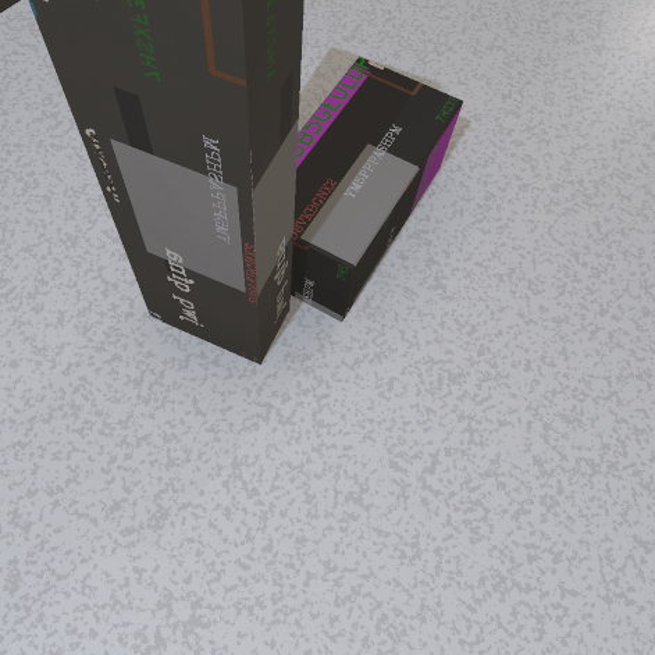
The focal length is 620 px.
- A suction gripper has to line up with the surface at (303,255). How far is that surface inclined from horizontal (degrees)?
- 90°
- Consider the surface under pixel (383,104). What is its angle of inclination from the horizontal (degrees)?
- 0°
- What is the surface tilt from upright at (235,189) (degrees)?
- 0°
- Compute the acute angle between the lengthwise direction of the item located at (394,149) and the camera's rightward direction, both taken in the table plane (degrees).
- 61°
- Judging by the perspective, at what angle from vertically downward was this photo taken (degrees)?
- 27°
